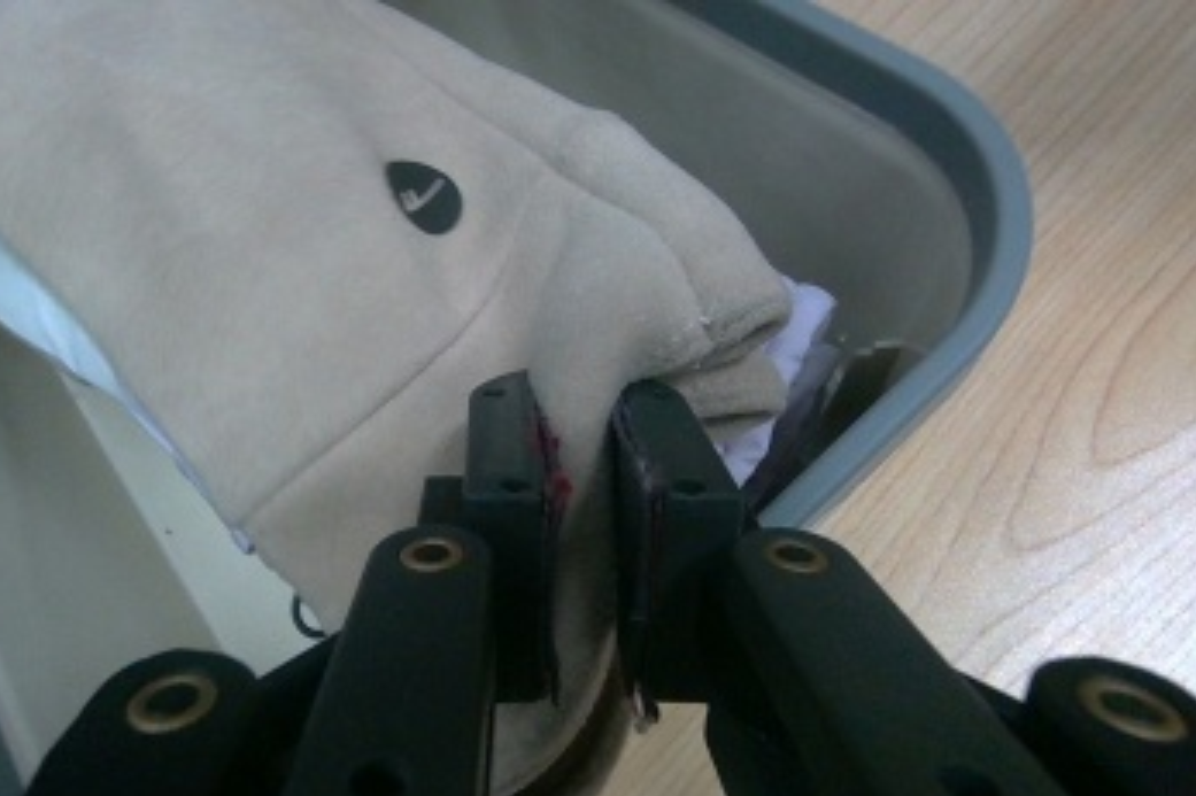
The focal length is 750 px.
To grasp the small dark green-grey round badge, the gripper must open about 1 cm.
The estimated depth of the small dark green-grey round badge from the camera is 13 cm.
